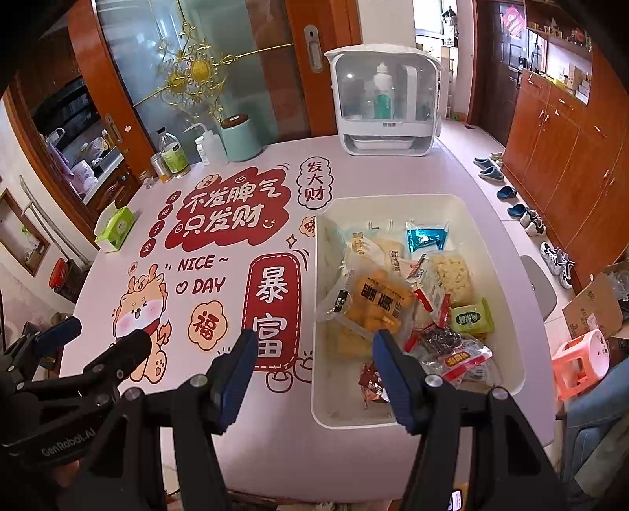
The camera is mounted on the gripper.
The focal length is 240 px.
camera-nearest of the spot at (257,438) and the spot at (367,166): The spot at (257,438).
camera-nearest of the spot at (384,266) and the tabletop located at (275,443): The tabletop located at (275,443).
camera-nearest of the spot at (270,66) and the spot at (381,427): The spot at (381,427).
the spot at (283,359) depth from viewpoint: 0.320 m.
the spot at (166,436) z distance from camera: 0.260 m.
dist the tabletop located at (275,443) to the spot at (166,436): 0.191 m.
